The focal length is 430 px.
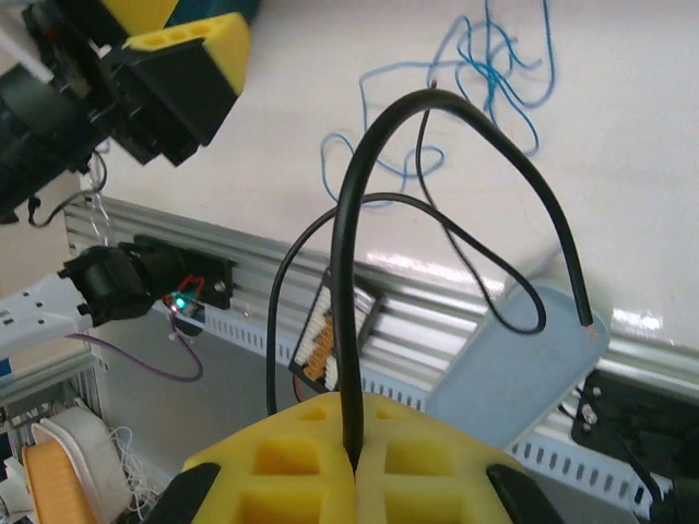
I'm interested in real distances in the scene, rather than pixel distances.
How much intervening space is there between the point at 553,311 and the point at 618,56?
0.18 m

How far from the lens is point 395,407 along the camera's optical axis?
8.3 cm

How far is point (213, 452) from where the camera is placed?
6.7cm

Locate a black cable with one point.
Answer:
(352,229)

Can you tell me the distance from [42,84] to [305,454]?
0.26 m

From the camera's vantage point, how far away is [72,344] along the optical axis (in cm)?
84.2

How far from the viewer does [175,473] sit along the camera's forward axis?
76.7cm

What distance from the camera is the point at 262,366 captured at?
564 mm

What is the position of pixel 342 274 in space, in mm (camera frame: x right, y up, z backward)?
(-1, -2, -64)

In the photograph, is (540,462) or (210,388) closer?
(540,462)

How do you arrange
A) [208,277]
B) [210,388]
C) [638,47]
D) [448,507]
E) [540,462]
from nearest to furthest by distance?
[448,507] → [638,47] → [540,462] → [208,277] → [210,388]

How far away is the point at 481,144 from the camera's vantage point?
0.35 metres

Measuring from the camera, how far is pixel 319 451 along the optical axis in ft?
0.23

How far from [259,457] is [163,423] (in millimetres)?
787

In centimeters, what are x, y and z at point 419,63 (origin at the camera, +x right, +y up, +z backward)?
(6.1, 16.7, -36.0)

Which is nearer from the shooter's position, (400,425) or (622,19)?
(400,425)

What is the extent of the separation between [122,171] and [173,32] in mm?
479

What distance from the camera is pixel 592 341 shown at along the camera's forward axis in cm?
30.1
